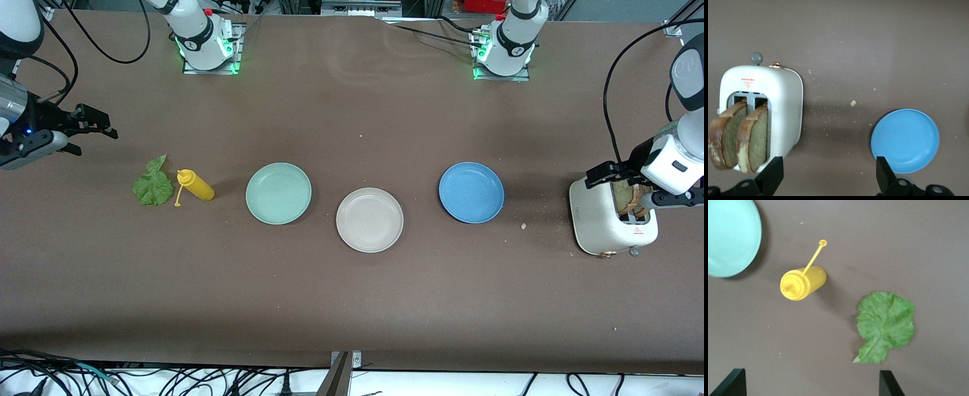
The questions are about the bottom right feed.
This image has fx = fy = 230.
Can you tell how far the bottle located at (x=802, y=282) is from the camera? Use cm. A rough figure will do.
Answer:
33cm
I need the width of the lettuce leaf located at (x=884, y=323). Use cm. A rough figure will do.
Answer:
11cm
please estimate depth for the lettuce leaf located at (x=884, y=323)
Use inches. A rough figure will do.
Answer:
18in
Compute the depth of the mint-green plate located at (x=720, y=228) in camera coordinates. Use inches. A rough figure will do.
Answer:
20in
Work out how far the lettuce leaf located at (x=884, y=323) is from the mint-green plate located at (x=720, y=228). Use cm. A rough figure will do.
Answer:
41cm
